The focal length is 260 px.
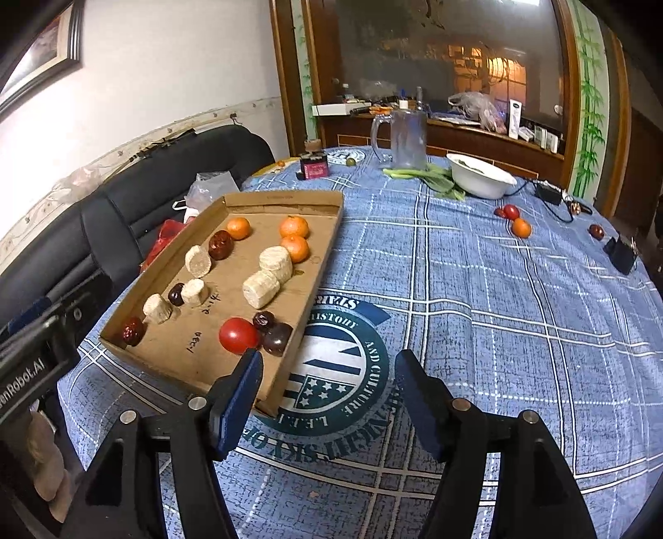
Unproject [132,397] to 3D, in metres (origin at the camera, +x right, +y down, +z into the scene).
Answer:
(-0.176, 0.101, 0.163)

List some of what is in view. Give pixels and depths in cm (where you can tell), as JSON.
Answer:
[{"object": "white bowl", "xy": [480, 174], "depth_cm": 34.8}, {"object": "blue plaid cloth", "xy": [517, 299], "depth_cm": 21.8}, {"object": "clear glass mug", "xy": [404, 137]}, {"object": "loose orange", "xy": [521, 227], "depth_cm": 29.4}, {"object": "small red-labelled box", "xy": [315, 166], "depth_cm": 47.6}, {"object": "round printed emblem", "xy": [343, 373], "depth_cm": 18.6}]

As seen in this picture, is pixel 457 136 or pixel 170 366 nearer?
pixel 170 366

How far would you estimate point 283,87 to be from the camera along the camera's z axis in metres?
1.14

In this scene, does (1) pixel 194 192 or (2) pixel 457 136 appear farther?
(2) pixel 457 136

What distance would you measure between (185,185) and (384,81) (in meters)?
1.11

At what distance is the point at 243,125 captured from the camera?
1.29m

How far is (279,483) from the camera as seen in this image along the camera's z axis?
0.12 meters

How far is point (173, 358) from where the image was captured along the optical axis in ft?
0.65

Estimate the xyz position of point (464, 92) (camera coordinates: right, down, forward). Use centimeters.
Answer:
(57.4, -81.0, 71.7)

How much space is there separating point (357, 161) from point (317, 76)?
0.88m

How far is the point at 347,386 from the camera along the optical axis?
177mm

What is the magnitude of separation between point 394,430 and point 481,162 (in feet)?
1.78

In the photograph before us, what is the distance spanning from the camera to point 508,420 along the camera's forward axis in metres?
0.06

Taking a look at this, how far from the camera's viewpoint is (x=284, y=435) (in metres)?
0.15

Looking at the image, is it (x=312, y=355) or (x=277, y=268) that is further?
(x=277, y=268)

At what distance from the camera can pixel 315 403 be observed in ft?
0.55

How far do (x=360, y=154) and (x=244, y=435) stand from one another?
67.2cm
